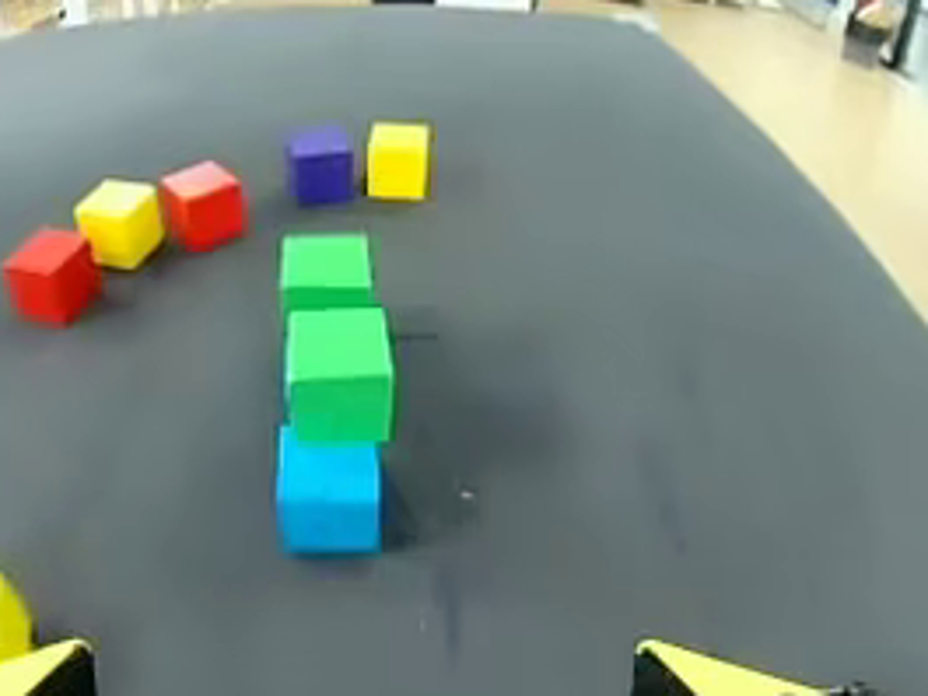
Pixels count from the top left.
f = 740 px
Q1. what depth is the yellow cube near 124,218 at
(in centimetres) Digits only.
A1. 32.1

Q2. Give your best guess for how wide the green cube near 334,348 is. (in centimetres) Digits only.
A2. 3.0

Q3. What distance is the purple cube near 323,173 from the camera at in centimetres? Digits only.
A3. 37.1

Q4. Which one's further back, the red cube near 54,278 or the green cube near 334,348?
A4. red cube

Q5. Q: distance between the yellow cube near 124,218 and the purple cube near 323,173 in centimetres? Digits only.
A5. 10.7

